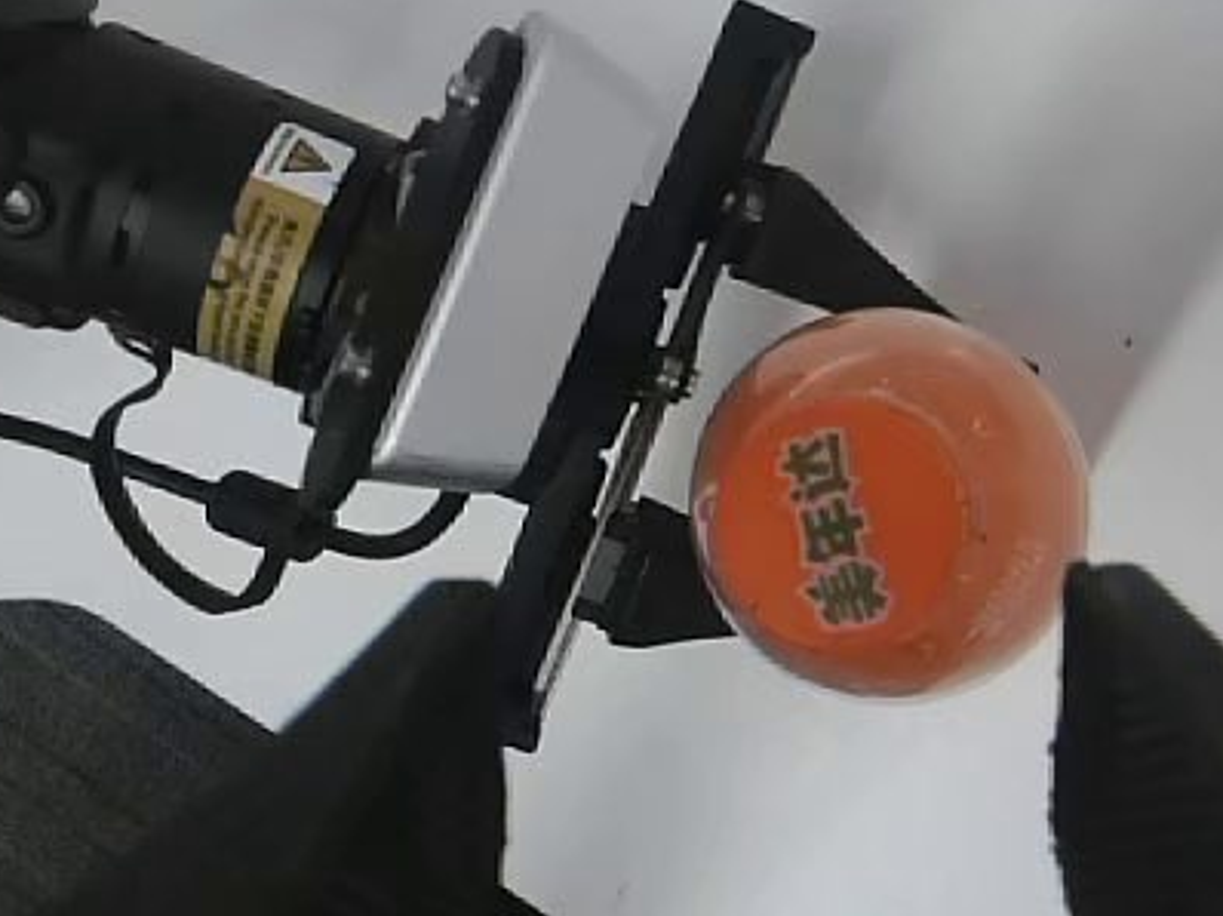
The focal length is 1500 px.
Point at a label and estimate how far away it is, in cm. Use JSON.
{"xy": [302, 167], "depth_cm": 29.4}
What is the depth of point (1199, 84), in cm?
39.7
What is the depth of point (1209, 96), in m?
0.396
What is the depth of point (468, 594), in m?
0.112
